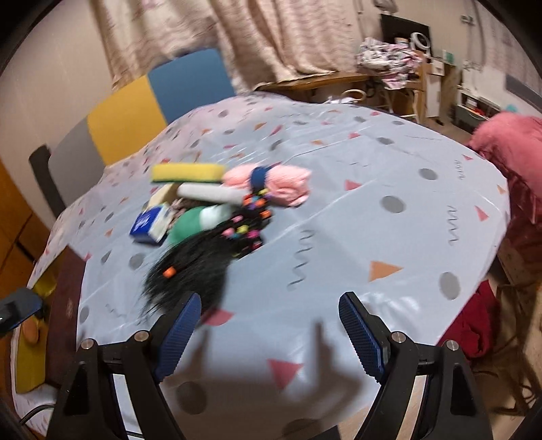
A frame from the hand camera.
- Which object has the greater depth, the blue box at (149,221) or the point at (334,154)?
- The point at (334,154)
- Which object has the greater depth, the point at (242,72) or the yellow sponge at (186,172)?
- The point at (242,72)
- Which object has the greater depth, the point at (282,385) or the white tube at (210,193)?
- The white tube at (210,193)
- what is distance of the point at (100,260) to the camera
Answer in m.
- Roughly 0.285 meters
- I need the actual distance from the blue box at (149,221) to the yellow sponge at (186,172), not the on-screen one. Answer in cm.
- Roughly 8.7 centimeters
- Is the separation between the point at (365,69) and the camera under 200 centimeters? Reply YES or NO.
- YES
